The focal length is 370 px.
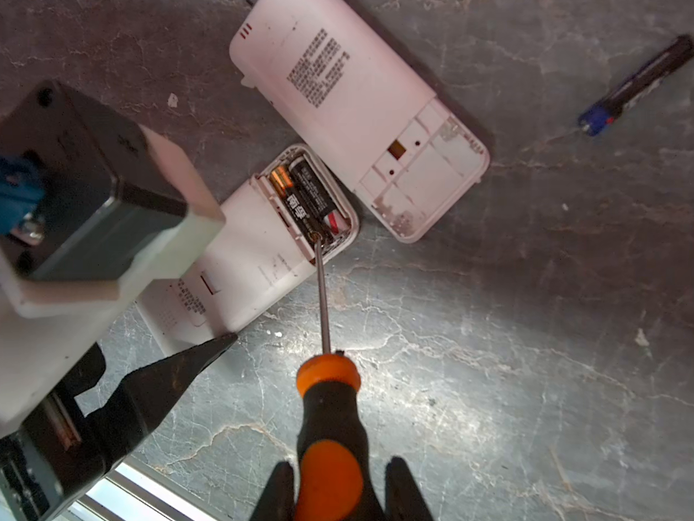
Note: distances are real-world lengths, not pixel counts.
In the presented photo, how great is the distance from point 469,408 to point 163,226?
0.527 feet

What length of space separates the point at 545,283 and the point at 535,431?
0.219 ft

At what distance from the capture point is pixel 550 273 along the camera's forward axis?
0.172 m

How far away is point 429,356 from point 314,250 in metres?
0.076

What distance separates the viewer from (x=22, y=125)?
91 millimetres

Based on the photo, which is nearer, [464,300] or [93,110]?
[93,110]

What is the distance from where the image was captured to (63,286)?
91 mm

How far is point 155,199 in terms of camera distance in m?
0.089

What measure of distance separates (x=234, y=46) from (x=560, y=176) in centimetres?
16.2

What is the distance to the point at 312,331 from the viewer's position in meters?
0.202

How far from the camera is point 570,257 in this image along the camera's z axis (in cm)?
17.0

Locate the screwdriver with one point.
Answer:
(328,408)

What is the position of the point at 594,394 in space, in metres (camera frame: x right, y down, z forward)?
(0.112, 0.057, 0.172)

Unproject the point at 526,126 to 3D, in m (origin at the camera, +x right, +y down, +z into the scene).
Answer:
(0.079, -0.055, 0.170)

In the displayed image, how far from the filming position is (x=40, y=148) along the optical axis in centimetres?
8.9

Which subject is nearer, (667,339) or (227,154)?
(667,339)

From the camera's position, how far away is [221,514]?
0.226 meters

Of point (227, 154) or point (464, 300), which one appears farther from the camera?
point (227, 154)
